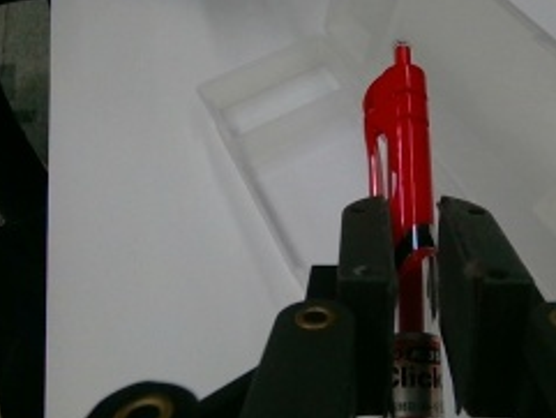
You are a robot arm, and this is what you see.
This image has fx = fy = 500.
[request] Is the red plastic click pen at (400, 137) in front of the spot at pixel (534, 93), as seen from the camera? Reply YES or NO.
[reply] YES
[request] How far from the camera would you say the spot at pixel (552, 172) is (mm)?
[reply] 153 mm
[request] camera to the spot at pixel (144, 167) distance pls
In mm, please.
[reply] 267 mm
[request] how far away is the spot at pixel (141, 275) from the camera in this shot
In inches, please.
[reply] 9.2 in
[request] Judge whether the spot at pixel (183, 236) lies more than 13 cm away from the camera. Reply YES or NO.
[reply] YES
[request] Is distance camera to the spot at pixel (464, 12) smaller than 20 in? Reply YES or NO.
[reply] YES
